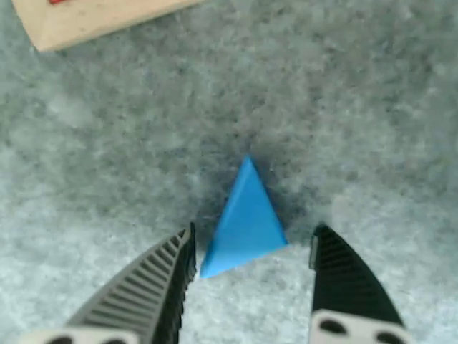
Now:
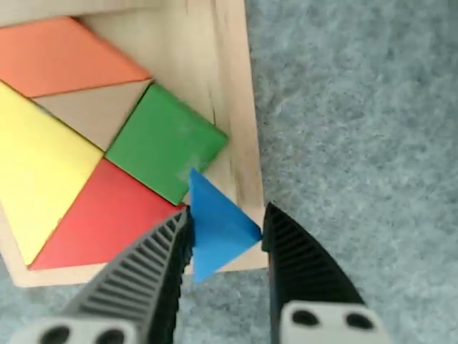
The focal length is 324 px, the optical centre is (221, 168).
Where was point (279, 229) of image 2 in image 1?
on the gripper
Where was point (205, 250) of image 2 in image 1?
moved
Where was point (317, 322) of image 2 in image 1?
on the gripper
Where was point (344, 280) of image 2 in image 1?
on the gripper
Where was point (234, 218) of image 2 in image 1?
moved
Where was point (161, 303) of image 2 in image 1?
on the gripper
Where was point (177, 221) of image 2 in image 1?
on the gripper
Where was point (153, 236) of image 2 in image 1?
on the gripper
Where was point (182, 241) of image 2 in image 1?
on the gripper
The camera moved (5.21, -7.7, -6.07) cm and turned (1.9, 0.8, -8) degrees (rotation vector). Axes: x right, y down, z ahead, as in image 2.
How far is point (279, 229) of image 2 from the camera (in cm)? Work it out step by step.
In image 1: it moves with the camera, so can't triangulate
Depth by eye ≈ 11.0 cm
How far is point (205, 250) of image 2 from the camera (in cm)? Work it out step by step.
In image 1: it moved, so can't triangulate
Depth by eye ≈ 12.1 cm
